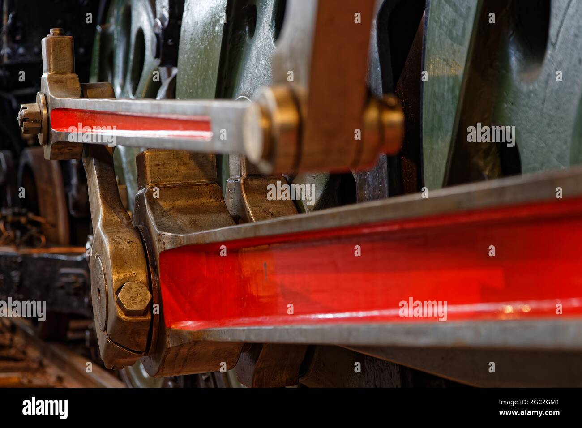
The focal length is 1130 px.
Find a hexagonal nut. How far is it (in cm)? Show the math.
Position in the image: (134, 298)
Opposite edges: (131, 315), (137, 282)
Size in the image = √((137 − 131)² + (315 − 282)²) = 34 px
True size ≈ 6.5 cm
Depth = focal length × true size ÷ size in the image = 1130 × 6.5 ÷ 34 = 216.0 cm
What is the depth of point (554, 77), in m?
1.774
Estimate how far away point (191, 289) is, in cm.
221.3
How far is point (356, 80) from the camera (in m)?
1.477
